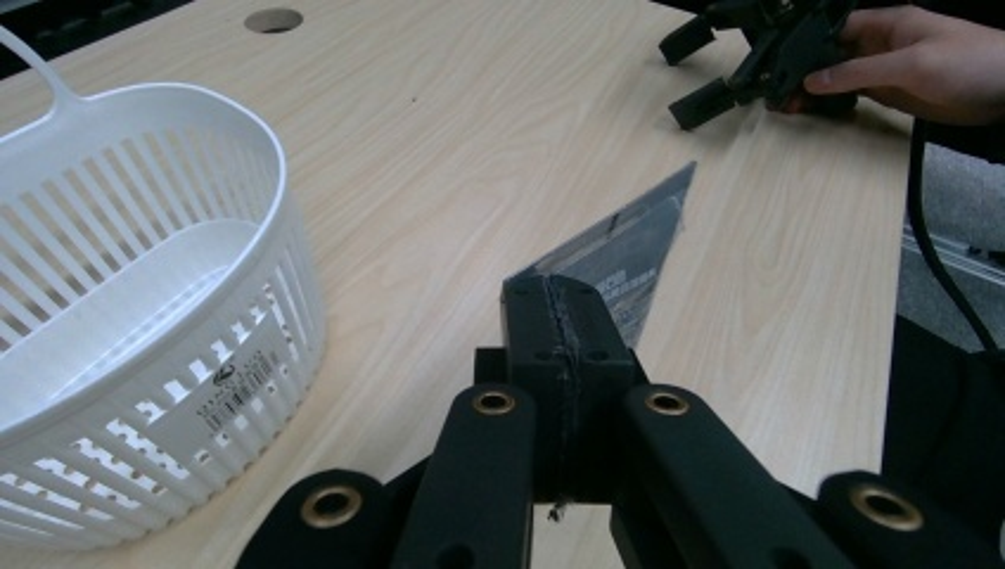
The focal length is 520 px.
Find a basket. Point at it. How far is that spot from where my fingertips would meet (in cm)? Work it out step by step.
Where the fingertips would meet: at (549, 314), depth ≈ 11.2 cm
Basket: at (152, 390), depth ≈ 14.0 cm
Forward = object depth - fingertip depth = 14.0 - 11.2 = 2.8 cm
Right of the fingertips ≈ -10.6 cm
Down from the fingertips ≈ 2.3 cm
Distance = √(forward² + right² + down²) = √(2.8² + (-10.6)² + 2.3²) = 11.2 cm
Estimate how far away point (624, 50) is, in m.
0.454
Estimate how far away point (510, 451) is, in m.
0.063
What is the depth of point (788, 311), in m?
0.282
